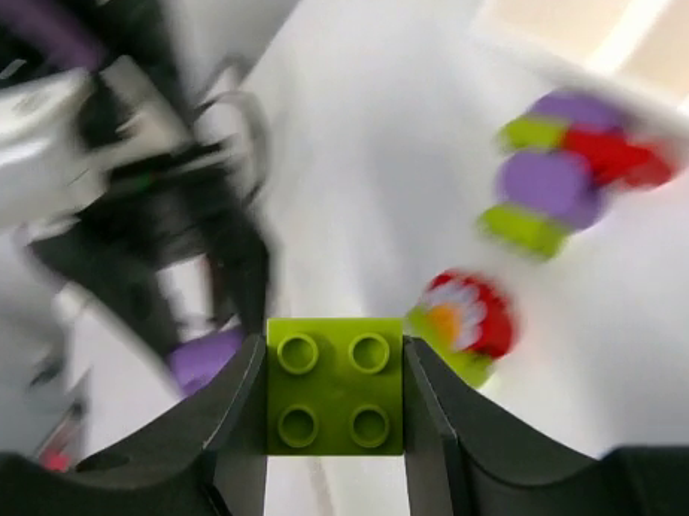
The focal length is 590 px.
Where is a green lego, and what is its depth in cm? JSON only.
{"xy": [334, 369], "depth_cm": 13.2}
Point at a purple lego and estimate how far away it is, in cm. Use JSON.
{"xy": [199, 358], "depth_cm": 27.4}
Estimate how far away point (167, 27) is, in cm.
25.7
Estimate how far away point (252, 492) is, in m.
0.105
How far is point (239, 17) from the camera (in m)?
0.850
